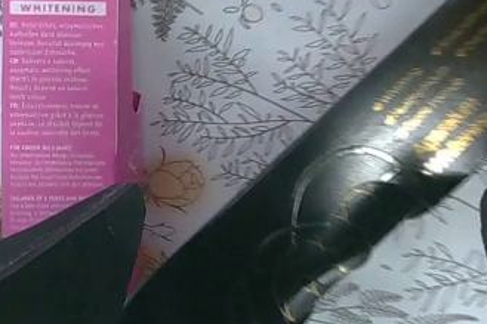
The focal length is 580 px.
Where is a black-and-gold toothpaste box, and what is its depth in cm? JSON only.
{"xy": [413, 129], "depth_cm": 15.6}
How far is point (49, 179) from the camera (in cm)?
16.4
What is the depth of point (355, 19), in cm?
20.5
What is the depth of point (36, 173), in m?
0.164
